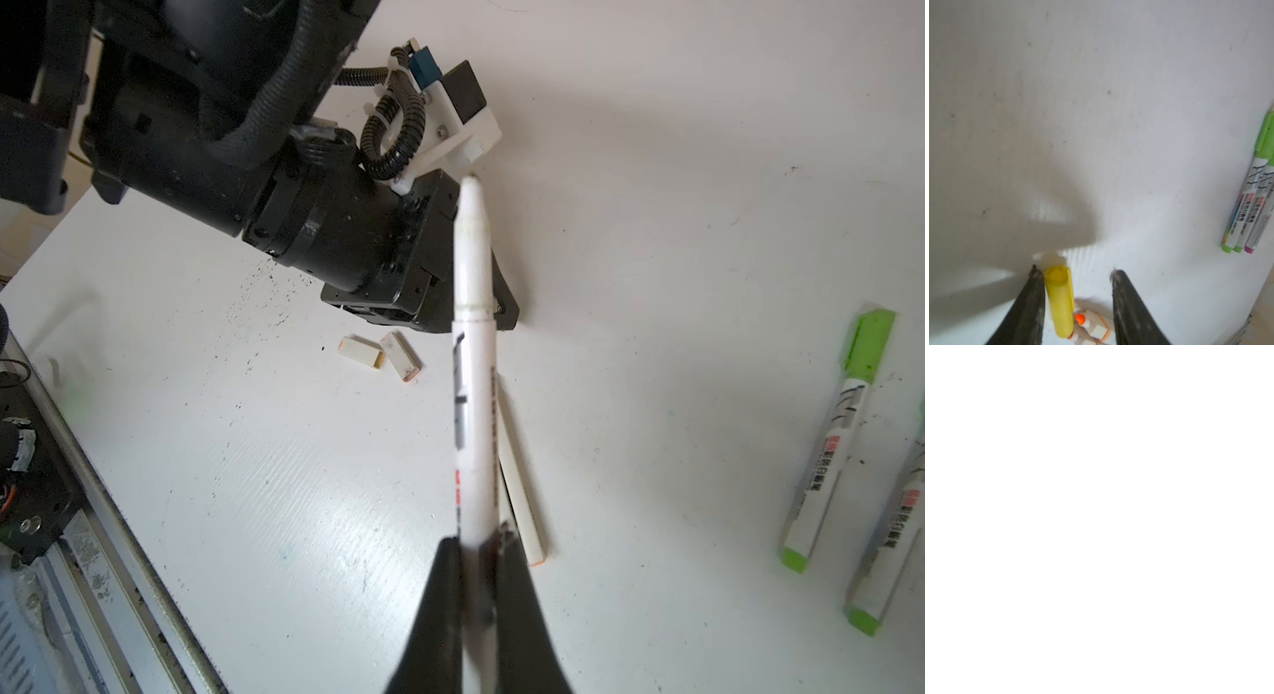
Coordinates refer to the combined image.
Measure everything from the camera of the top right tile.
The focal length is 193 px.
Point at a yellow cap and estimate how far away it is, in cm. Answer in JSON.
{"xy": [1058, 298], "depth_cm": 9.6}
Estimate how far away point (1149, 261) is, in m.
0.144
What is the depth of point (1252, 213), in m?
0.218
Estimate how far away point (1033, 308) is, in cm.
7.2
